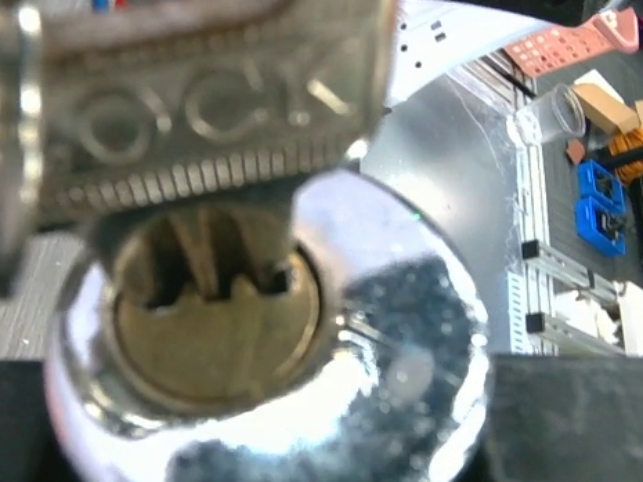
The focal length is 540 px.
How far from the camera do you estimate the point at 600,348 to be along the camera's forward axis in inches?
35.47

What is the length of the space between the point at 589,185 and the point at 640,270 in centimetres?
66.2

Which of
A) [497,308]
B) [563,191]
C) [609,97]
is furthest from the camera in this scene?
[609,97]

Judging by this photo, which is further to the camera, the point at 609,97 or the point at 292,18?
the point at 609,97

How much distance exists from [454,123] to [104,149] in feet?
2.695

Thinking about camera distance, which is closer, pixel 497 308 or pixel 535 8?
pixel 535 8

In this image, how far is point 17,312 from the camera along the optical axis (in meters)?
0.378

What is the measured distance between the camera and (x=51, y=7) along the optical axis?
1.463ft

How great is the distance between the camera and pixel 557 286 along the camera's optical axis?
2.924 ft

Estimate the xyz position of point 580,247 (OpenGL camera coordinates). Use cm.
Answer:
(130.9, -3.2, -283.6)

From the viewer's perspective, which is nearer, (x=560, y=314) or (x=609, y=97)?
(x=560, y=314)

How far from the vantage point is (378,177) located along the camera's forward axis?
67.8 centimetres

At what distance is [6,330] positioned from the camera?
37.0 centimetres

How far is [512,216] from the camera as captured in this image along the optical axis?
2.849 ft

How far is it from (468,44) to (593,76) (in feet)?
11.458

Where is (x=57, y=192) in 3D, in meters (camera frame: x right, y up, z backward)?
(-0.026, 0.005, -0.051)

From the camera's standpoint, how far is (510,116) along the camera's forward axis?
3.110 ft

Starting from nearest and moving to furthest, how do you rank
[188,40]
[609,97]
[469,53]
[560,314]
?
[188,40], [469,53], [560,314], [609,97]

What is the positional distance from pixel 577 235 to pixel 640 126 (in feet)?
3.991

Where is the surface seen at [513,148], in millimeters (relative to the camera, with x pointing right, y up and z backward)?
(324, 157, -929)

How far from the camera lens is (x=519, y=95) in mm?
991

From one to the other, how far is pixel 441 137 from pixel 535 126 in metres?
0.217
